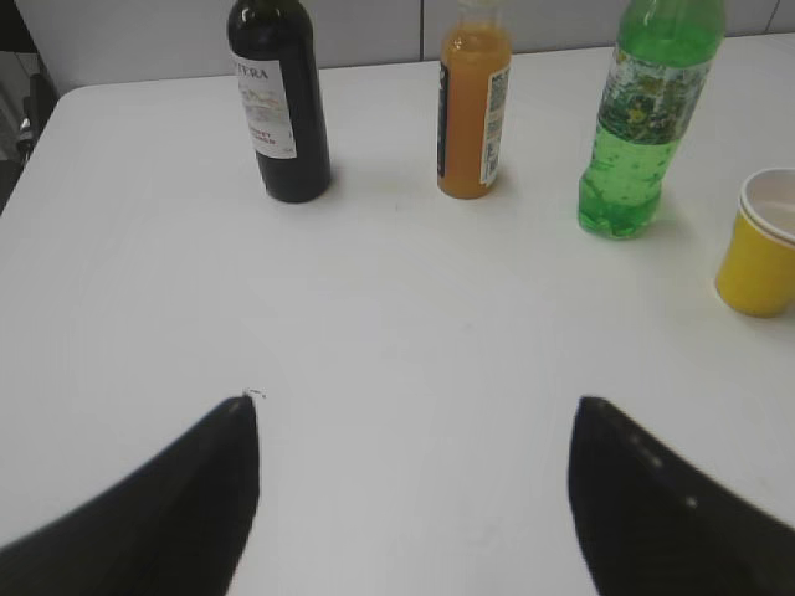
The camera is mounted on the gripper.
<question>Should a person facing the camera turn right to look at the paper cup?</question>
<answer>no</answer>
<question>Which way should the camera pan to bring the bottle at pixel column 668, row 37 to the centre of the view, right or left?</question>
<answer>right</answer>
